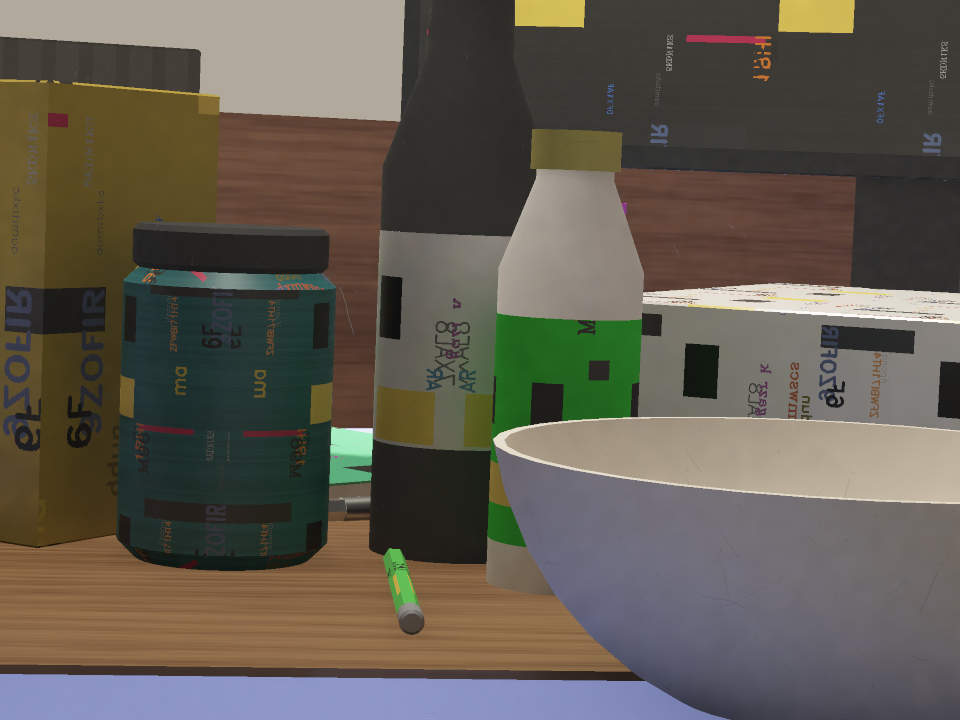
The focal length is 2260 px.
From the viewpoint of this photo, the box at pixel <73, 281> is 792 millimeters away.
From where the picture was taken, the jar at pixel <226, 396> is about 747 millimeters away.
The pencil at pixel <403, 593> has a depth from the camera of 690 millimeters.
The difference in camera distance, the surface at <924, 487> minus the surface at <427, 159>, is -114 millimeters.
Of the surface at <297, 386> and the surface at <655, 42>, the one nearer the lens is the surface at <297, 386>.
